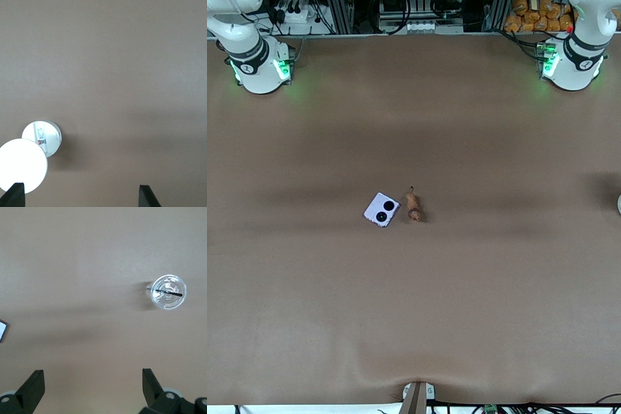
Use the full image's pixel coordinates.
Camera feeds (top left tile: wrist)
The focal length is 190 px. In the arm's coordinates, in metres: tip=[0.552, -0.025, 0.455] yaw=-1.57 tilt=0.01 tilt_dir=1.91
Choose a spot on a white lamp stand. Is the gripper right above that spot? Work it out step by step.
White lamp stand: pixel (27, 159)
Spot straight below the gripper: (92, 128)
Offset right in the image: about -0.138 m
Offset up in the image: about -0.040 m
Image right, in the arm's axes = (cos(yaw), sin(yaw)) = (cos(-1.57), sin(-1.57)) = (0.001, -1.000)
Image up, in the arm's axes = (-sin(yaw), cos(yaw)) = (1.000, 0.001)
Move = offset right * image right + offset up * image up = -0.138 * (0.001, -1.000) + (-0.040) * (1.000, 0.001) = (-0.040, 0.138) m
New position = tip + move = (0.552, -0.025) + (-0.040, 0.138) = (0.512, 0.113) m
Length of the move = sqrt((-0.040)^2 + 0.138^2) = 0.144 m
Lined up (within 0.02 m)? 0.144 >= 0.02, so no
